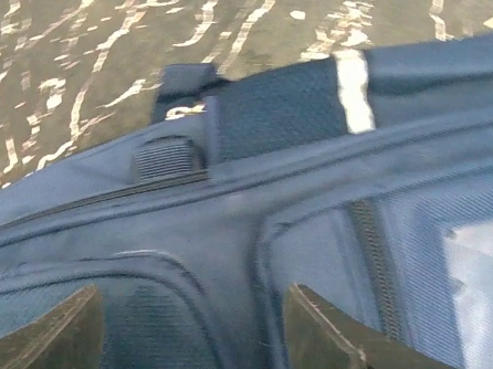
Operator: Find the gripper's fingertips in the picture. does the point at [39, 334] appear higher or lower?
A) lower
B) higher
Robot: A
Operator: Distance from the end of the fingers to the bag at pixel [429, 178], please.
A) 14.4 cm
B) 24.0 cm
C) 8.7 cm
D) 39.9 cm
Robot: C
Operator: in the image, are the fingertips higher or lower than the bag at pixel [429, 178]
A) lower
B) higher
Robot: A
